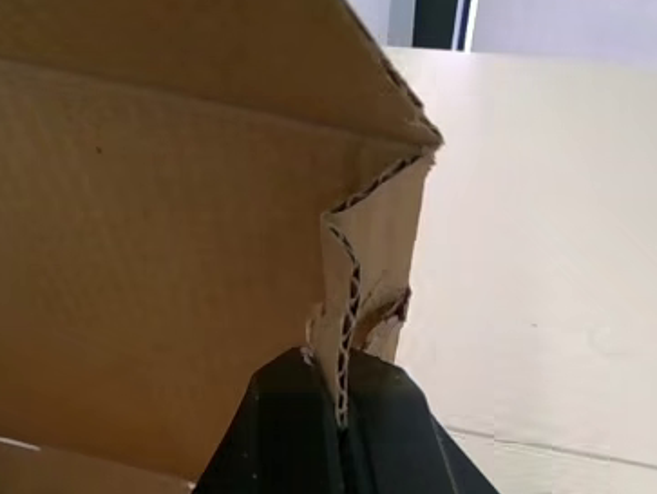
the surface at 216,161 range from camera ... 10.7 centimetres
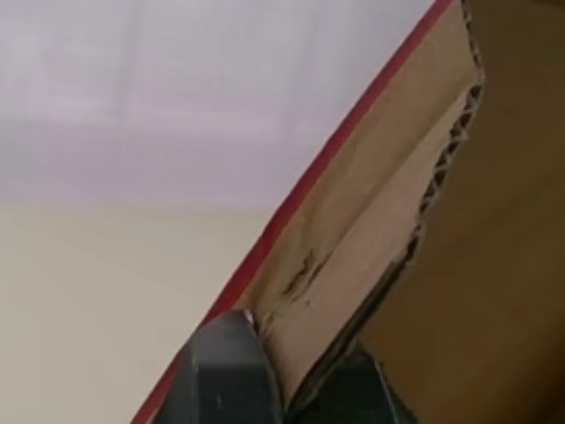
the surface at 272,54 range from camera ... 89.6 centimetres
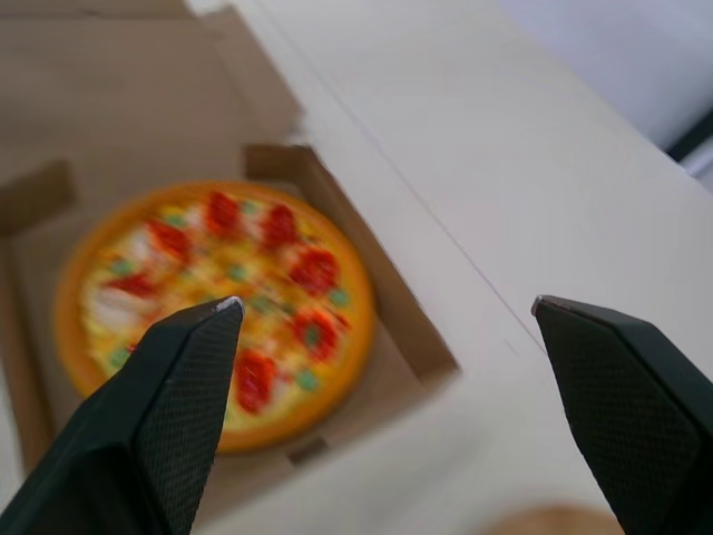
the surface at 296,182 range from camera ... 33.1 centimetres
